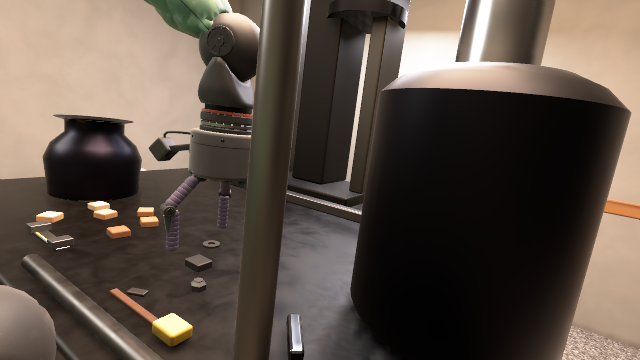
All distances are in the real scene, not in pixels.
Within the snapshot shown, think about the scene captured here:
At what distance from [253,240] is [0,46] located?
2.817 meters

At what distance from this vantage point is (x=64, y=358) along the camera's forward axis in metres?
0.475

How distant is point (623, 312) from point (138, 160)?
284.3 cm

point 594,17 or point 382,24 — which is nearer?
point 382,24

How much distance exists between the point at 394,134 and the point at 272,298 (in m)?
0.330

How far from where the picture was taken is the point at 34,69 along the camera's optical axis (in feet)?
7.488

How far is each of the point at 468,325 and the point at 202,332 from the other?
1.367 feet

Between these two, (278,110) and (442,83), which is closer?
(278,110)

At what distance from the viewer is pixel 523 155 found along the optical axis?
439 mm

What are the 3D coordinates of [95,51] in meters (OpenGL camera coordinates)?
(-1.721, 0.985, -2.558)

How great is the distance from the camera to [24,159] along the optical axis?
2.334 meters

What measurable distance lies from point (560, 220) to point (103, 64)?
3.119m

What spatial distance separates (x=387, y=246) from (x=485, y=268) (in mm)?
149

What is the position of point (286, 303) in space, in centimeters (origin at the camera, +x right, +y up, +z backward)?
(-6.7, -24.6, -66.4)

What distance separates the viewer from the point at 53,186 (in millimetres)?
1104

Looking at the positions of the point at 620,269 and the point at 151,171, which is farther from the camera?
the point at 620,269

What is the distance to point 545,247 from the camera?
46.1 centimetres

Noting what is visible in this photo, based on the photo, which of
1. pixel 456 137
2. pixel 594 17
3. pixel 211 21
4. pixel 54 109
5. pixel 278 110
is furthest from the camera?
pixel 54 109

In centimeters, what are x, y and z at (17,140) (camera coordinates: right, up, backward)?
(-207.0, 27.0, -228.3)

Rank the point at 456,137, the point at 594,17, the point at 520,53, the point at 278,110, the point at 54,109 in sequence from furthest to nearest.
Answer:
the point at 54,109
the point at 594,17
the point at 520,53
the point at 456,137
the point at 278,110

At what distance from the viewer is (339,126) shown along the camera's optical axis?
165.7 centimetres

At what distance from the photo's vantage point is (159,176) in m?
1.621

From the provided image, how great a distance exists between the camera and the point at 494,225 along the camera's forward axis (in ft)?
1.508
